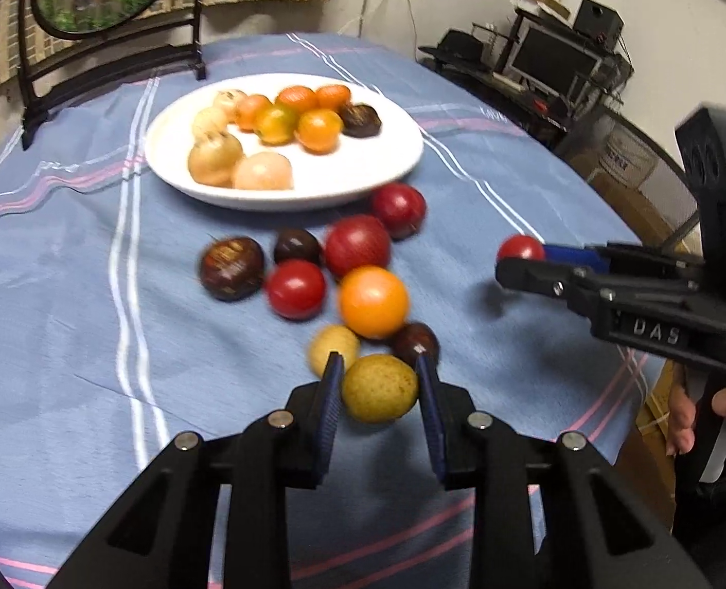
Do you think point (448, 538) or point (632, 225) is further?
point (632, 225)

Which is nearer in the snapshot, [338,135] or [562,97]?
[338,135]

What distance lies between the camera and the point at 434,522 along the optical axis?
0.111m

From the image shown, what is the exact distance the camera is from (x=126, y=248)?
16.9 centimetres

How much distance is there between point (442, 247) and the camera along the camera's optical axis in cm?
22.4

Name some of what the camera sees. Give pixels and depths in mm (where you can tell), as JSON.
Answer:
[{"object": "blue striped cloth", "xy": [96, 313]}, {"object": "small yellow-green fruit", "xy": [380, 388], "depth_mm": 107}]

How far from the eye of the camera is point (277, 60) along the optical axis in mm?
414

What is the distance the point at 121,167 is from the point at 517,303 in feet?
1.210

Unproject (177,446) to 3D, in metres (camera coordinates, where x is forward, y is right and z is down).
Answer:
(0.064, -0.047, 0.039)

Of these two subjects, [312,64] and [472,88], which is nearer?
[312,64]

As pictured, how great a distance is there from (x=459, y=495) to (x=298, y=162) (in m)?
0.263

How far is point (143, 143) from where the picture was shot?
0.805ft

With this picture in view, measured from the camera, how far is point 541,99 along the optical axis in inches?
35.78

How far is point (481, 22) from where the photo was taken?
3.384 ft

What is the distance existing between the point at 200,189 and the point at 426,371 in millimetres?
166

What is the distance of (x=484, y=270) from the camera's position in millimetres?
219

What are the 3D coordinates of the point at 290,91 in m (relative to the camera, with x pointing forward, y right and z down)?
(0.262, -0.074, -0.201)

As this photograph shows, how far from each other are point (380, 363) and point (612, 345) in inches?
7.94
